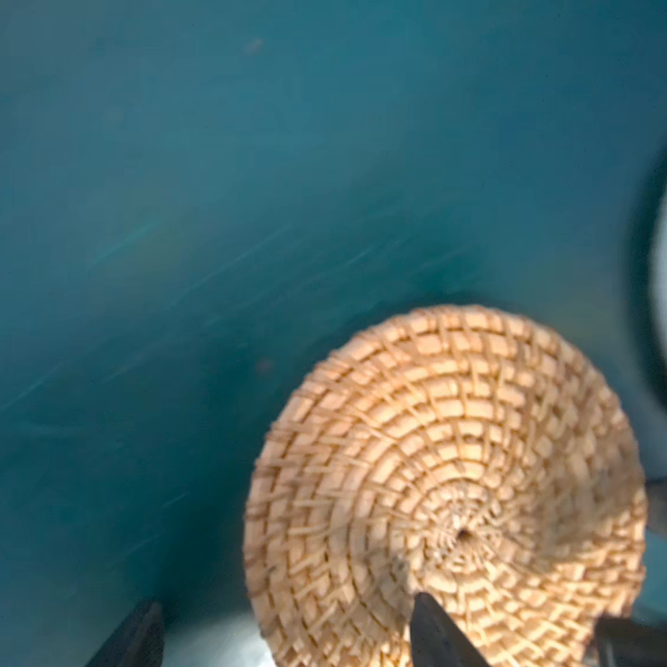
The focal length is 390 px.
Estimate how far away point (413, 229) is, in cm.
9.6
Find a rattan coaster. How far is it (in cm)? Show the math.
Location: (450, 476)
Endpoints: (247, 504), (646, 504)
Apparent size = 646 − 247 = 399 px
Physical size ≈ 9.9 cm
Distance = focal length × physical size / apparent size = 390 × 9.9 / 399 = 9.7 cm
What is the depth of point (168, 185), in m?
0.089
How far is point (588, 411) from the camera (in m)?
0.098
